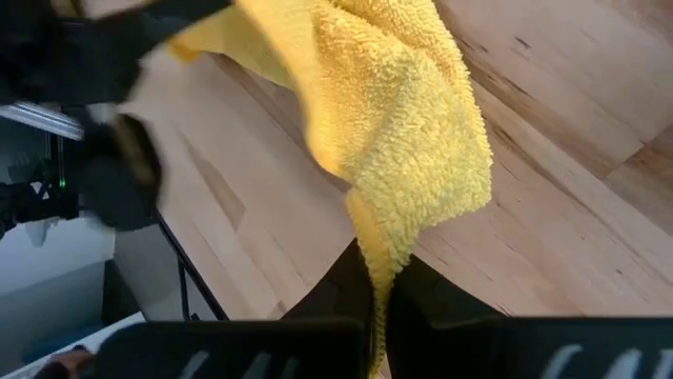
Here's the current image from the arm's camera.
(1) Range to the spot at (134, 250)? Use millimeters. Answer in a sentence.
Solution: The depth of the spot at (134, 250) is 2788 mm.
(2) Depth to the spot at (490, 83), please. Use millimeters. Answer in a sentence.
Solution: The camera's distance to the spot at (490, 83) comes out to 143 mm.
(3) In the actual world, the spot at (556, 108) is how far from the spot at (490, 83)? Use millimeters. Answer in a sentence.
Solution: A straight line from the spot at (556, 108) to the spot at (490, 83) would be 27 mm long.
(4) Check: the spot at (212, 231) nearer than 700 mm to camera?
Solution: yes
(5) hey which is further back, the spot at (198, 81) or the spot at (556, 108)
Answer in a sentence.
Solution: Out of the spot at (198, 81) and the spot at (556, 108), the one further from the camera is the spot at (198, 81).
(6) Next: the spot at (131, 346) or the spot at (9, 255), which is closer to the camera? Answer in a sentence.
Solution: From the camera's viewpoint, the closer of the spot at (131, 346) and the spot at (9, 255) is the spot at (131, 346).
(7) From the spot at (198, 81), how far is the spot at (9, 255)? Use millimeters. Answer in a sentence.
Solution: The distance from the spot at (198, 81) to the spot at (9, 255) is 3568 mm.
